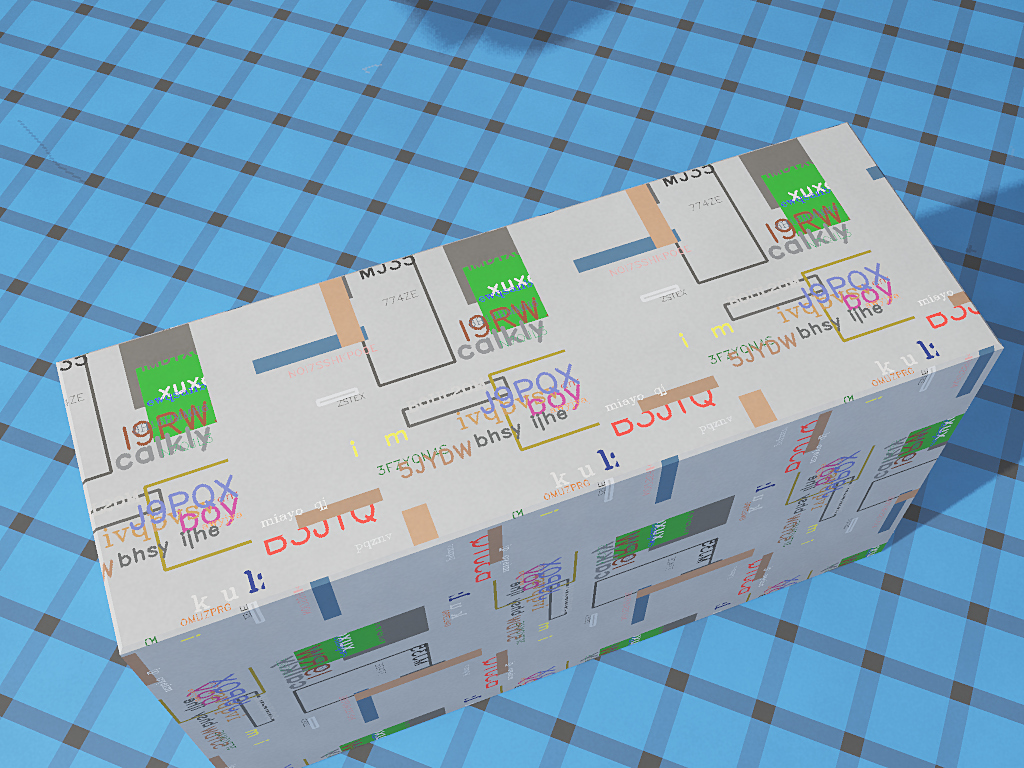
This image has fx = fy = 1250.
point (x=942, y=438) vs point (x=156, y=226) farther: point (x=156, y=226)
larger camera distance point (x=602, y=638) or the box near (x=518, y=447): point (x=602, y=638)
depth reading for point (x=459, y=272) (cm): 23.7
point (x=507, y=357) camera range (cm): 22.7
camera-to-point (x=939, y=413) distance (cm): 24.4
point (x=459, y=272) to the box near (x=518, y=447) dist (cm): 3.9
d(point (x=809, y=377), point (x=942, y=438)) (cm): 4.9
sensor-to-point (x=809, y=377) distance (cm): 22.4
